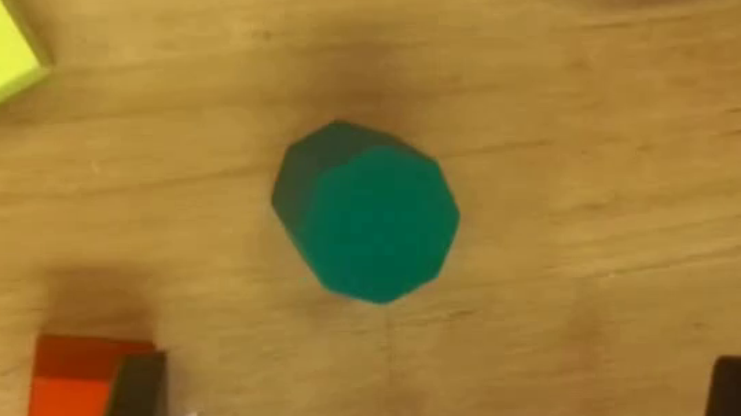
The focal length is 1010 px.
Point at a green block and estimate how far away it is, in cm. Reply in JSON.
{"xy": [359, 192], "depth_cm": 23.1}
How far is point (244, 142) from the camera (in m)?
0.265
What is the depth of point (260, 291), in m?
0.279
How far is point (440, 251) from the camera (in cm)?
23.9
